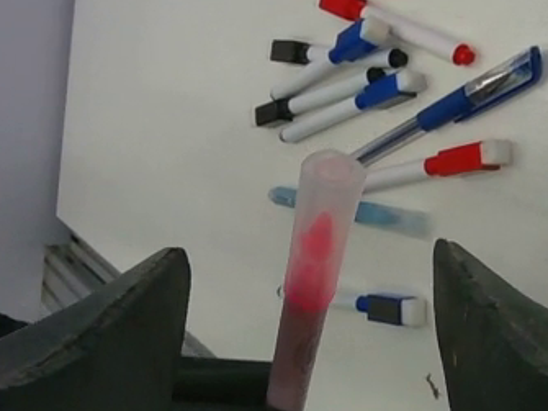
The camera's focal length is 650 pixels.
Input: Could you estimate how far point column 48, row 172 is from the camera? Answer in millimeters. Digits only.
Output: 769
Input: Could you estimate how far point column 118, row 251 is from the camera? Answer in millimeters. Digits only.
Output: 609
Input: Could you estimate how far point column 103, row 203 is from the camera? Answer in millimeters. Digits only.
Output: 637
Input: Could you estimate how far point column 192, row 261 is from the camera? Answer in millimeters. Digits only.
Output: 490
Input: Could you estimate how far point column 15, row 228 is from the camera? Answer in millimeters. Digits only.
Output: 764
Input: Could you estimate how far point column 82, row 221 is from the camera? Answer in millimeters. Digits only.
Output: 690
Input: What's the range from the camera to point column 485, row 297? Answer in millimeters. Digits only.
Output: 104
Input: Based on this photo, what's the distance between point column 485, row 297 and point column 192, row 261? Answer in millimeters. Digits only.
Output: 399
